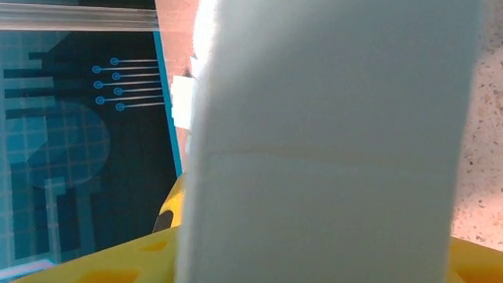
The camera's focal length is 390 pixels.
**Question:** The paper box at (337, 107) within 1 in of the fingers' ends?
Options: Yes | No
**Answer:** No

